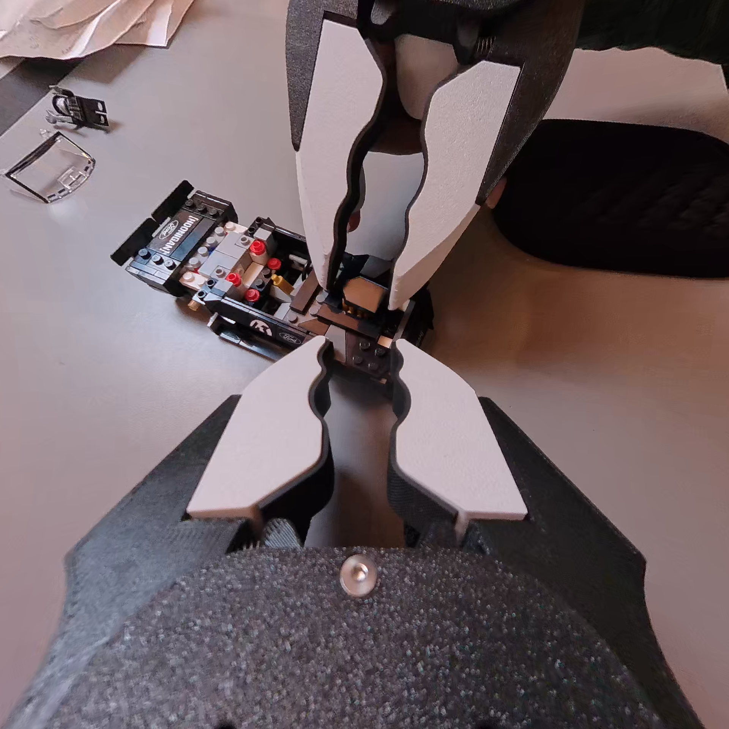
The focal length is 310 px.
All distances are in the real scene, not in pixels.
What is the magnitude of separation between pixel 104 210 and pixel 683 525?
0.384 metres

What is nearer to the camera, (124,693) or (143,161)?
(124,693)

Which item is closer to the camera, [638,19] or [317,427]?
[317,427]

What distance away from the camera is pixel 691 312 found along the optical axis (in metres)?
0.192

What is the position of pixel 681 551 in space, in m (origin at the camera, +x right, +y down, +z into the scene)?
(0.148, 0.088, 0.143)

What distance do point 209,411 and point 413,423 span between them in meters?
0.123

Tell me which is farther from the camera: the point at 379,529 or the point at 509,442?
the point at 379,529

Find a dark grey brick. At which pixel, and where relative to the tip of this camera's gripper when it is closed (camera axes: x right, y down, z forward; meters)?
[363, 292], offset (0.001, -0.025, 0.002)

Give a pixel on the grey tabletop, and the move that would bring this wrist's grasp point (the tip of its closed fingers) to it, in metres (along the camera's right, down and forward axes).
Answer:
[118,414], offset (-0.126, 0.035, 0.016)

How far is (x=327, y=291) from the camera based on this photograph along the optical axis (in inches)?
6.31

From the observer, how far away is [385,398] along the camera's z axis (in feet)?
0.547

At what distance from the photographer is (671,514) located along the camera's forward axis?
0.149 meters

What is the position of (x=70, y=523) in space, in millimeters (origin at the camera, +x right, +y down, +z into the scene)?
(-134, 73, 140)

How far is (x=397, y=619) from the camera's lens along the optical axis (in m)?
0.044

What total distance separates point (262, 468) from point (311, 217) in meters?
0.107

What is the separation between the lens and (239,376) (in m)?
0.169

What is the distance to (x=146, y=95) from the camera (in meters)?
0.257

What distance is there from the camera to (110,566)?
0.173 feet

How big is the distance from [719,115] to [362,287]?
14.92 inches

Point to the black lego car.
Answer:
[252,292]
